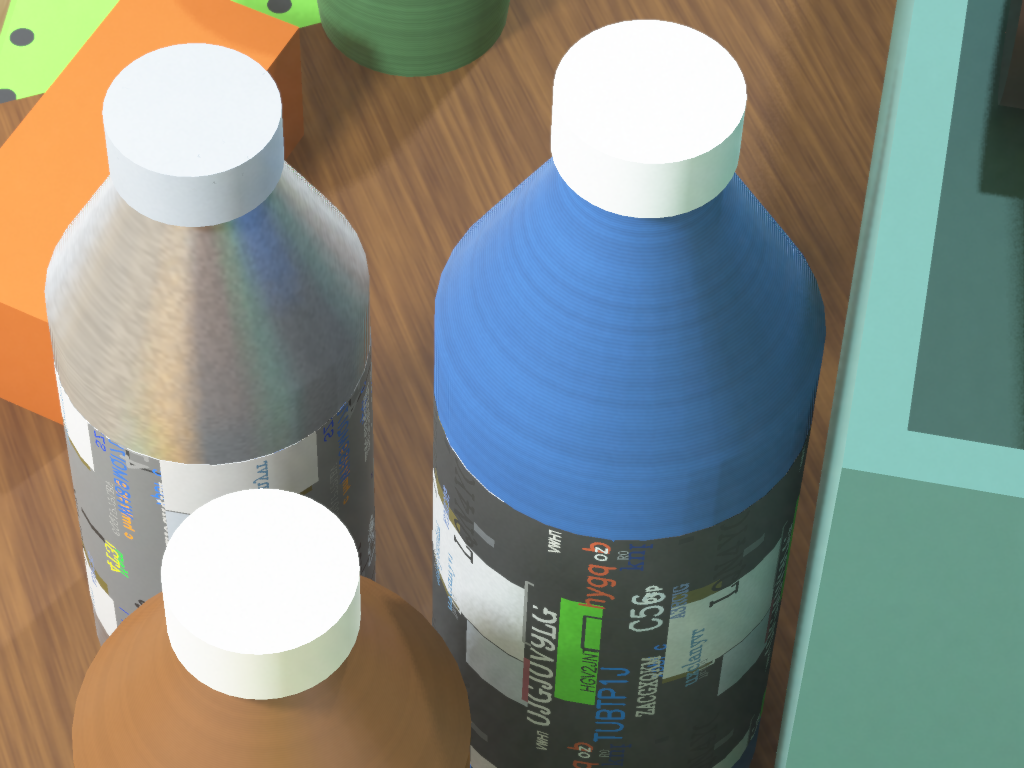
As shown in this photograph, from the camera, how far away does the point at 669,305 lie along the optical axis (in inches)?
19.53

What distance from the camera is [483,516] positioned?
1.759 ft

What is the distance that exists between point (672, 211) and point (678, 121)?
0.047 ft

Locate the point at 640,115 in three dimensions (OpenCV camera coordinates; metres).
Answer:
(0.020, -0.041, 0.479)

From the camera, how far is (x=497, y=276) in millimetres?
510

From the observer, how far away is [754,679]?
588mm

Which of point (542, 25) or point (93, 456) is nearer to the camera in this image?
point (93, 456)

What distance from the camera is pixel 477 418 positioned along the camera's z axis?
0.52 meters

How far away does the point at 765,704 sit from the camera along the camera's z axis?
63.5 centimetres

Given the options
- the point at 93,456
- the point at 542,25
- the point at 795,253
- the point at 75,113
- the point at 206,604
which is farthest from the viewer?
the point at 542,25

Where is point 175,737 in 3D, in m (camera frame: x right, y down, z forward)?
(-0.052, 0.055, 0.483)

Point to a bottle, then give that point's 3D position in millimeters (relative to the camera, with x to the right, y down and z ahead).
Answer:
(622, 424), at (18, 7, 504)

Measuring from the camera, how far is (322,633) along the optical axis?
0.46m

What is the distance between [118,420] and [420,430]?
133 millimetres

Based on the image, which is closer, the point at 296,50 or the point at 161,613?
the point at 161,613

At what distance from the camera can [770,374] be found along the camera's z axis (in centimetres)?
51.1

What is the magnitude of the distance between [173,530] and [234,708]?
10.1cm

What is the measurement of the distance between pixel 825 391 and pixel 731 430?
0.18 m
